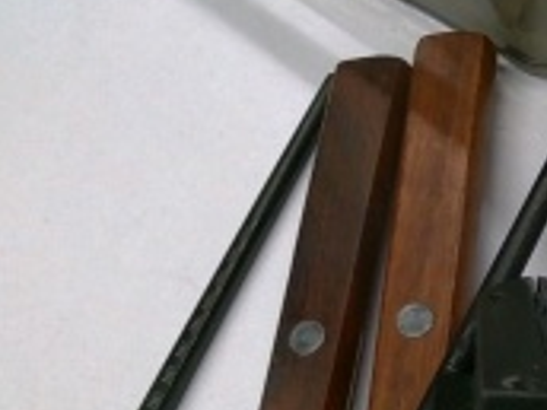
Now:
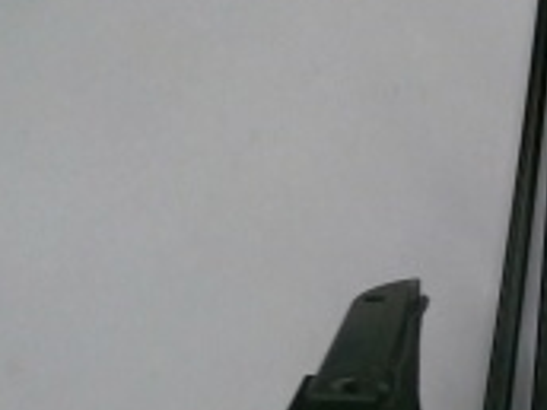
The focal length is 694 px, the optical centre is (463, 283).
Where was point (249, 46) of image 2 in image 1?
out of view
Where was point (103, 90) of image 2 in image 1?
out of view
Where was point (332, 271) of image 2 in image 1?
out of view
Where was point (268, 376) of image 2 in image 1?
out of view
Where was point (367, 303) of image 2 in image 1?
on the gripper
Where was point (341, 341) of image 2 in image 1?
on the gripper
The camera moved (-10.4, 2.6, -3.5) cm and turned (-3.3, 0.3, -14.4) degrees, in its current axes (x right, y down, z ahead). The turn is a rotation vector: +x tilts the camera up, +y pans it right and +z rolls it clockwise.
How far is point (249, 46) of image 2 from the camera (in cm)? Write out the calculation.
Same point in image 1: out of view, so can't triangulate
Depth ≈ 18.6 cm
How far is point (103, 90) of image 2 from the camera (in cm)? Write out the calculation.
Same point in image 1: out of view, so can't triangulate
Depth ≈ 18.4 cm
